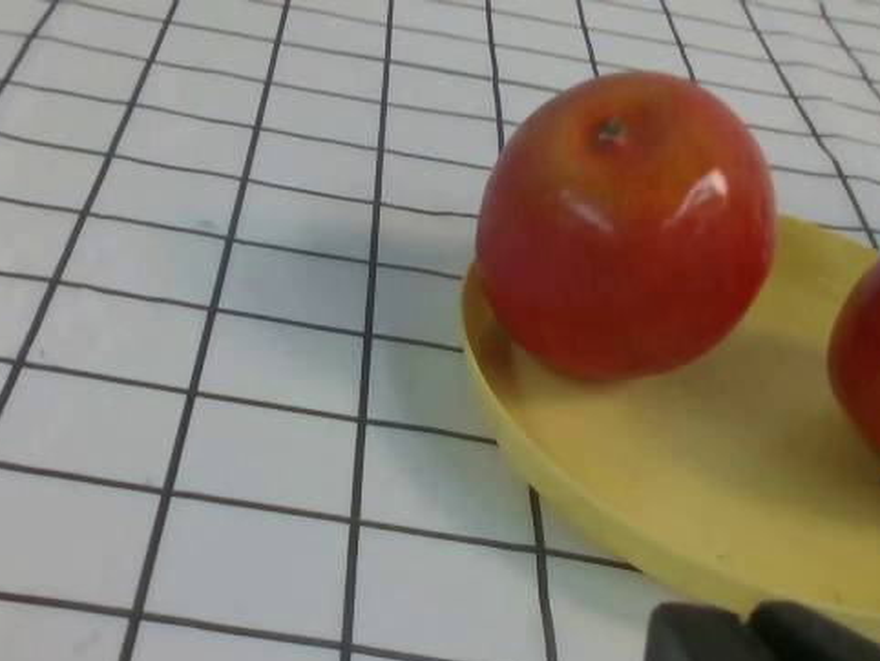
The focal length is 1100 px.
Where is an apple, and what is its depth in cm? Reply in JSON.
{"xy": [627, 199], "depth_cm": 27.9}
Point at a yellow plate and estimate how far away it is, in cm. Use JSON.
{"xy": [687, 479], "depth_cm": 30.8}
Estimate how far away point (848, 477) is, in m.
0.318
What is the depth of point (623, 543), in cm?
27.0
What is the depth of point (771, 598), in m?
0.257
